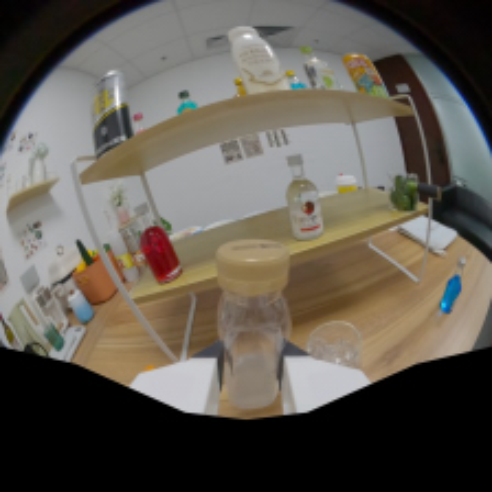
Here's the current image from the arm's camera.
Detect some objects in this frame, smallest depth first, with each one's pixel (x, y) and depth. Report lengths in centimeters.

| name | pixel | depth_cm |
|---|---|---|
| clear drinking glass | [339, 341] | 19.3 |
| red liquid bottle | [157, 249] | 20.5 |
| terracotta plant pot | [95, 284] | 51.9 |
| white bottle | [115, 242] | 60.1 |

